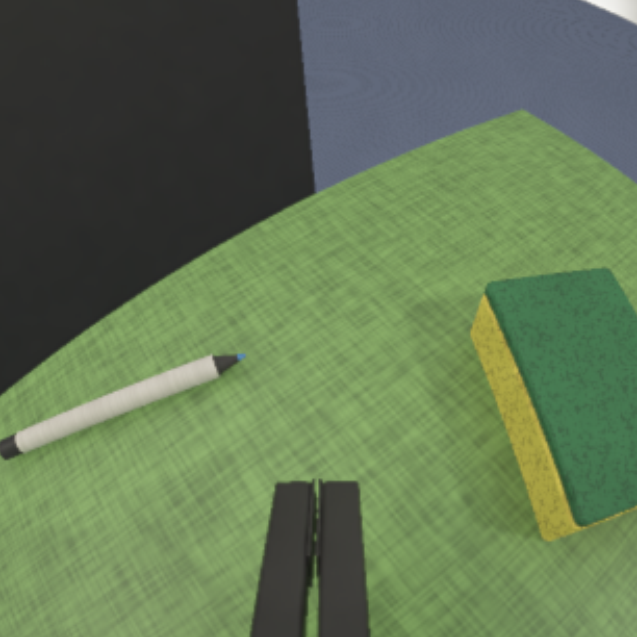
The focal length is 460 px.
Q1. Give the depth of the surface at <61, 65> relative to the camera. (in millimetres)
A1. 372 mm

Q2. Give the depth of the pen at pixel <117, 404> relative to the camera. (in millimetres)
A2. 178 mm

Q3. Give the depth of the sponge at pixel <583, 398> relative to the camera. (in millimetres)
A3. 135 mm

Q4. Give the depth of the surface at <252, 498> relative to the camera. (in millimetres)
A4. 159 mm

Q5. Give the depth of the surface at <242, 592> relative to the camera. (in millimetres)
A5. 139 mm

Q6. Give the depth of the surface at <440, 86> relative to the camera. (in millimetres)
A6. 1796 mm

